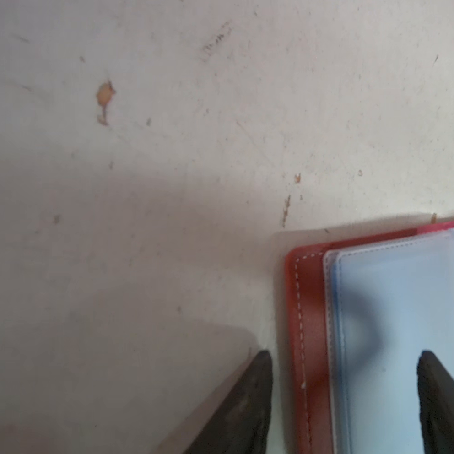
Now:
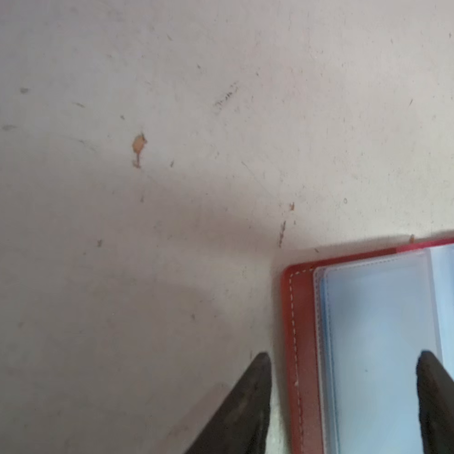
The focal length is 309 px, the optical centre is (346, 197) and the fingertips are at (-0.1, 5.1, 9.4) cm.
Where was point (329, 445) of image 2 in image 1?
[341, 453]
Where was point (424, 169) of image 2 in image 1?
[449, 138]
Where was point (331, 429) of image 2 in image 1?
[343, 435]
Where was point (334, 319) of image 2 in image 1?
[347, 310]
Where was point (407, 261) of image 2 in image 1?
[430, 243]
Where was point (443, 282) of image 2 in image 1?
out of view
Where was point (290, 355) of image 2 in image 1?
[296, 353]
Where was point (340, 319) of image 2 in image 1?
[354, 310]
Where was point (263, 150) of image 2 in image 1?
[263, 108]
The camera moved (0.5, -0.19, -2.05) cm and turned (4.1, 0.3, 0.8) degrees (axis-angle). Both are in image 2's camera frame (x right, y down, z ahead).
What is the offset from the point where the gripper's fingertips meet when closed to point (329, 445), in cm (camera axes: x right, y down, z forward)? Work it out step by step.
In image 1: (341, 453)
Lens distortion: small
Without the rotation = (341, 453) rotated by (-4.1, -0.3, -0.8) degrees = (343, 493)
Parallax in y = 493 - 445 = 48 px
Pixels from centre = 493 - 197 = 296 px
Depth = (focal length · move down - pixels from centre · move ahead) / parallax = (309 · (-0.19) - 296 · (-2.05)) / 48 = (-58.71 - (-606.8)) / 48 = 548.09 / 48 = 11.4 cm
Right of the camera ≈ -0.6 cm
Down from the camera ≈ 8.6 cm
Offset = (right, down, depth) - fingertips = (-0.6, 8.6, 11.4) - (-0.1, 5.1, 9.4) = (-0.5, 3.5, 2.0) cm
Is that point where the fingertips would close? no
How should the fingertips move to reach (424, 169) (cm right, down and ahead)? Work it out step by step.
In image 1: (449, 138)
Lens distortion: small
Without the rotation = (449, 138) rotated by (-4.1, -0.3, -0.8) degrees = (445, 159)
Parallax in x = 445 - 424 = 21 px
Pixels from centre = 445 - 346 = 99 px
Depth = (focal length · move right - pixels from centre · move ahead) / parallax = (309 · 0.5 - 99 · (-2.05)) / 21 = (154.5 - (-202.95)) / 21 = 357.45 / 21 = 17.0 cm
Right of the camera = (x - centre x) · depth / focal length = (424 - 346) · 17.0 / 309 = 4.3 cm
Down from the camera = (y - centre y) · depth / focal length = (169 - 197) · 17.0 / 309 = -1.5 cm
Offset = (right, down, depth) - fingertips = (4.3, -1.5, 17.0) - (-0.1, 5.1, 9.4) = (4.4, -6.6, 7.6) cm
Is that point where the fingertips would close? no
